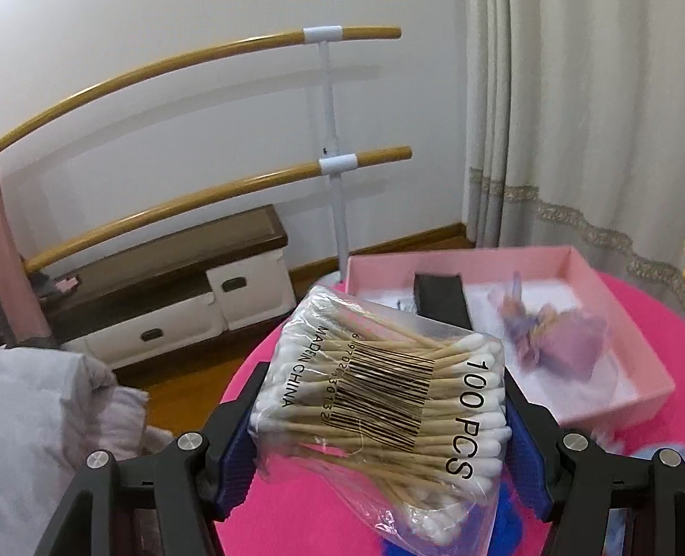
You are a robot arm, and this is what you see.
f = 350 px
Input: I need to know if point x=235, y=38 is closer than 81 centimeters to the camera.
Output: no
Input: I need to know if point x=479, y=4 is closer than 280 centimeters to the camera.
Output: yes
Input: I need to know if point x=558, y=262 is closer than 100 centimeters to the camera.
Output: yes
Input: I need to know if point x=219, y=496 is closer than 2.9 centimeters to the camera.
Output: no
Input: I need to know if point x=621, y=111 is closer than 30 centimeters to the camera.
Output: no
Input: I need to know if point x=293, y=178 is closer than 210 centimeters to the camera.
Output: yes
